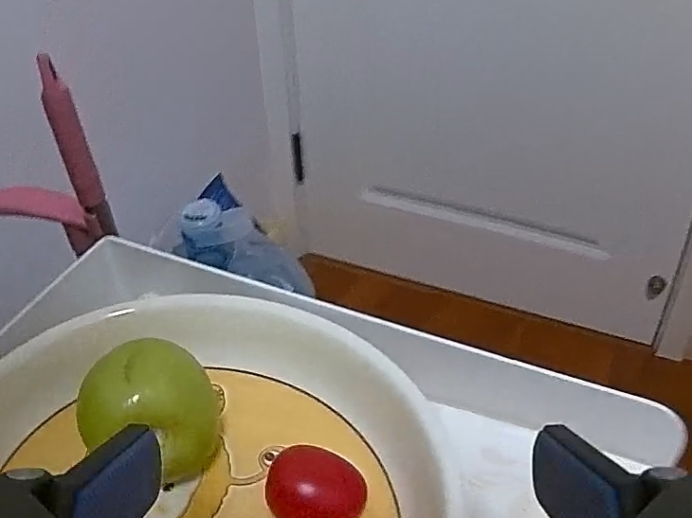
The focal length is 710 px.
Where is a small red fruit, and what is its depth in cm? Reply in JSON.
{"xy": [313, 491], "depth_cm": 23.3}
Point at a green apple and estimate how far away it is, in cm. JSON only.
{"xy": [150, 381], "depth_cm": 24.0}
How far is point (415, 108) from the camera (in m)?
1.23
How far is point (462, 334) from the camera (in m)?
1.39
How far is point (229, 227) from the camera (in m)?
0.92
